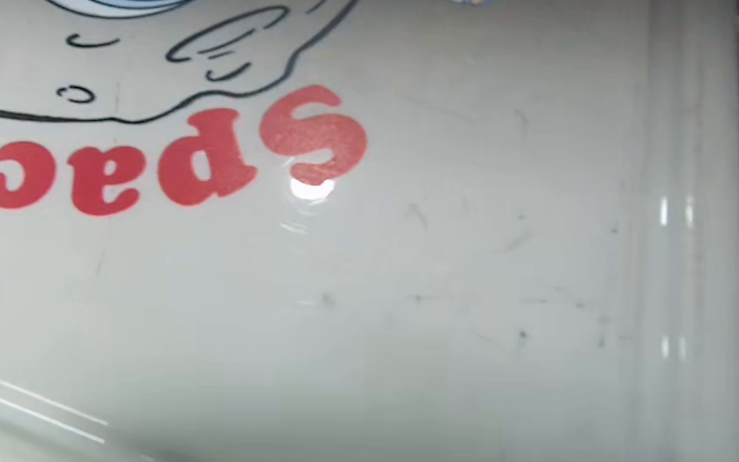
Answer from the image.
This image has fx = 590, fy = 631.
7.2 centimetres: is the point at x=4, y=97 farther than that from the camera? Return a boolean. True
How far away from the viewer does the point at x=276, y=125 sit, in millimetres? Roughly 159 millimetres.
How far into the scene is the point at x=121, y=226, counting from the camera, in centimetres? Roughly 14.0 centimetres.
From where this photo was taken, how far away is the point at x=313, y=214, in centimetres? Roughly 14.8 centimetres.
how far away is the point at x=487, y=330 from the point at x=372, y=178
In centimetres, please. Roughly 4.2 centimetres.
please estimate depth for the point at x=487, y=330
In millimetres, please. Roughly 141 millimetres.
